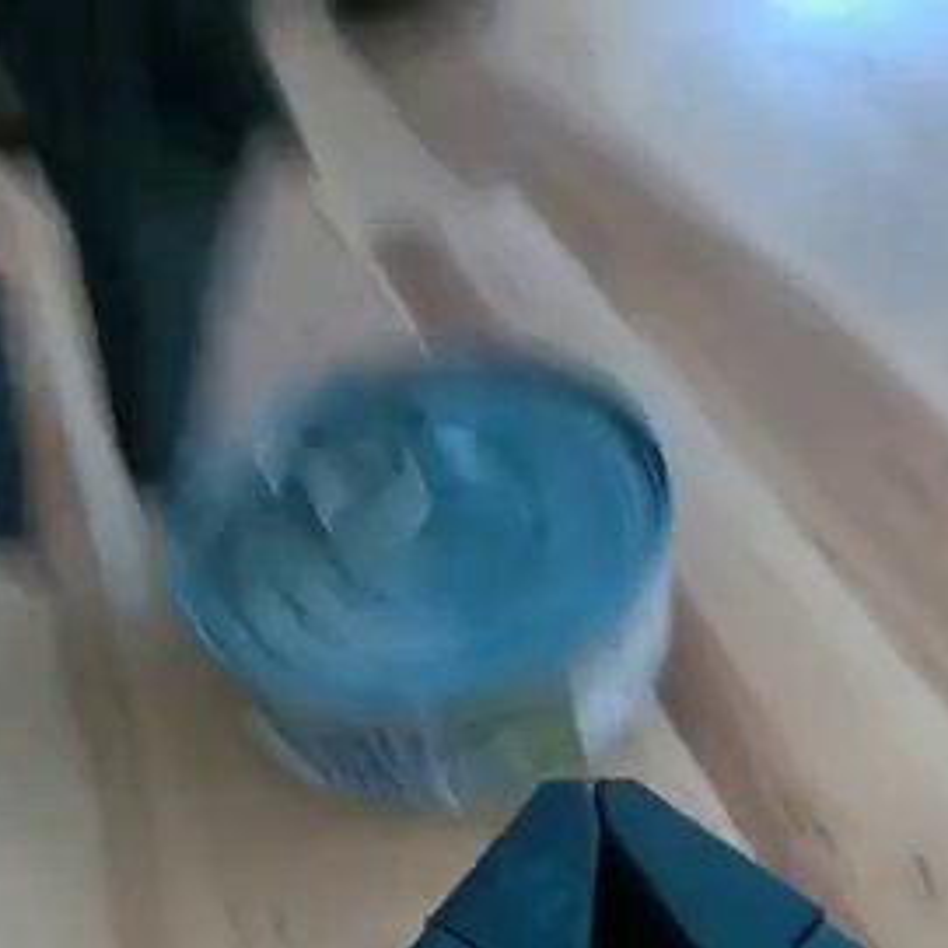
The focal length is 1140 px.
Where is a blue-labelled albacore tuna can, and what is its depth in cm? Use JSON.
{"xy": [425, 557], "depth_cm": 18.1}
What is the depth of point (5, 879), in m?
0.192
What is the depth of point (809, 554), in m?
0.218
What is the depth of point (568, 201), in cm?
30.7
